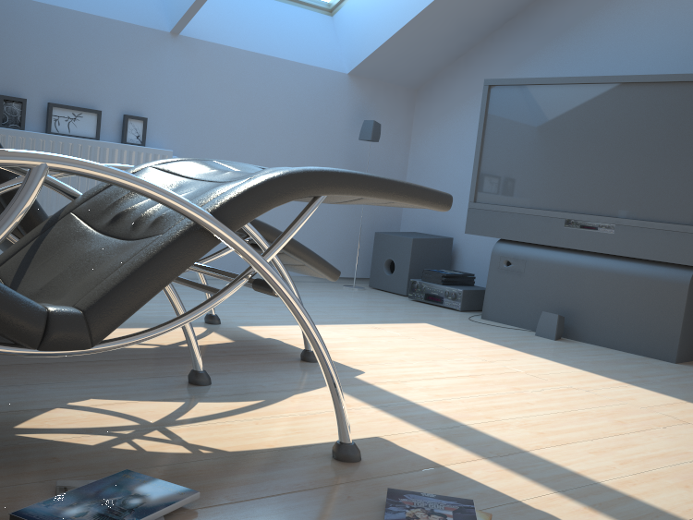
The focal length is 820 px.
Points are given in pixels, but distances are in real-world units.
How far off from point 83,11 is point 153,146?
2.80 ft

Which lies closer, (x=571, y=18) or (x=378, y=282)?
(x=571, y=18)

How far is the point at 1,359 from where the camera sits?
2.65 meters

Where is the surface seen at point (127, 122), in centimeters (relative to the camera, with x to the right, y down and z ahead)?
(-128, -81, 484)

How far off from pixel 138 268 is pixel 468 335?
9.17ft

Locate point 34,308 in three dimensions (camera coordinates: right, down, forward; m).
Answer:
(-0.59, 0.09, 1.56)

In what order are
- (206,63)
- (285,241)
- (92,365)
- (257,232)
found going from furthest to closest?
(206,63)
(257,232)
(92,365)
(285,241)

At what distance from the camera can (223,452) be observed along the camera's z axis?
1.99 m

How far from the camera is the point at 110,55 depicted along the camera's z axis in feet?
15.7

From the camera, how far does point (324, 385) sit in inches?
110

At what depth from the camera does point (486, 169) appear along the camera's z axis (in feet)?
16.5

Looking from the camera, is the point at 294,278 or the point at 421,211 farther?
the point at 421,211

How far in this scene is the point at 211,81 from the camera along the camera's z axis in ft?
17.1

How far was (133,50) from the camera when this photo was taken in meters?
4.86

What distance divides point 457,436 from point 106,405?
997 millimetres

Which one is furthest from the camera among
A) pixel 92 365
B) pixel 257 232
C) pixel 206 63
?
pixel 206 63

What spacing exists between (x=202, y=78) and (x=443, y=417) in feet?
10.9

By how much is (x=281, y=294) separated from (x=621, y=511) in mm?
934

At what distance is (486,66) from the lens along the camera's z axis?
18.9 feet

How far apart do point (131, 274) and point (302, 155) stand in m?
4.12

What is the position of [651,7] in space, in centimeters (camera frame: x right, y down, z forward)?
(177, -146, 479)

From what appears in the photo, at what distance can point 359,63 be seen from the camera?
18.9ft

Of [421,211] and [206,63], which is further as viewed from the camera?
[421,211]
